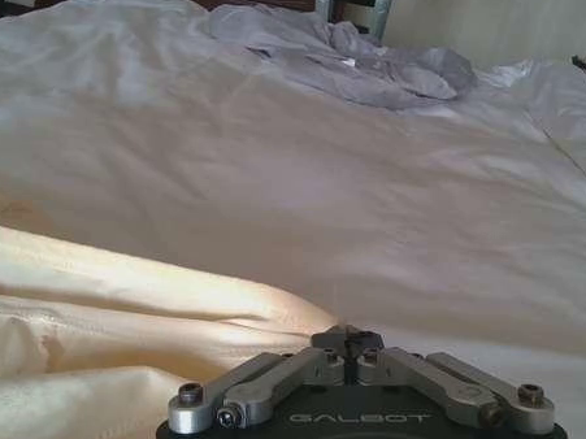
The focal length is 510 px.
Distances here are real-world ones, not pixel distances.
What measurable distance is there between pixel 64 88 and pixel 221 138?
0.756 ft

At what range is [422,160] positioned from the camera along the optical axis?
2.190 feet

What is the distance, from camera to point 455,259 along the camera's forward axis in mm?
464

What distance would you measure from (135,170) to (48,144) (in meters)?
0.09

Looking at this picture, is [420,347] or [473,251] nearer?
[420,347]

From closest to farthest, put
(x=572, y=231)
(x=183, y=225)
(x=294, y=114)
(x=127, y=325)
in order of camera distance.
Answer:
(x=127, y=325) → (x=183, y=225) → (x=572, y=231) → (x=294, y=114)

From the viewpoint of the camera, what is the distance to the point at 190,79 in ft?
2.64

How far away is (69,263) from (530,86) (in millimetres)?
1233

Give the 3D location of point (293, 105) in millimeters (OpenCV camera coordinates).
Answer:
(1, -176, 793)

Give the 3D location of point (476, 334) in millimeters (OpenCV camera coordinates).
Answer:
(138, 86, 375)

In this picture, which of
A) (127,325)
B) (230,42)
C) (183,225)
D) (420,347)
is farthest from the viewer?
(230,42)

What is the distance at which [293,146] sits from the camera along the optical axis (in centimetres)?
63.1

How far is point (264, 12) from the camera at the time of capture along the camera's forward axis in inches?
42.93

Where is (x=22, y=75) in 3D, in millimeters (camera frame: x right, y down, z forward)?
(-360, -192, 695)

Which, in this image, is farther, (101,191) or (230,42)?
(230,42)

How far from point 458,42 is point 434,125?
266.8cm

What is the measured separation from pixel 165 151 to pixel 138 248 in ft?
0.57

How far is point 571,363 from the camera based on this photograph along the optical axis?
352 mm

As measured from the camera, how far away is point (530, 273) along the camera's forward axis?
457 millimetres

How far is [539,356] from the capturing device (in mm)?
354

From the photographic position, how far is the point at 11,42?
83.4 centimetres

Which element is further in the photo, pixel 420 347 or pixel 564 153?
pixel 564 153

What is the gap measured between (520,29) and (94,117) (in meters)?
3.17
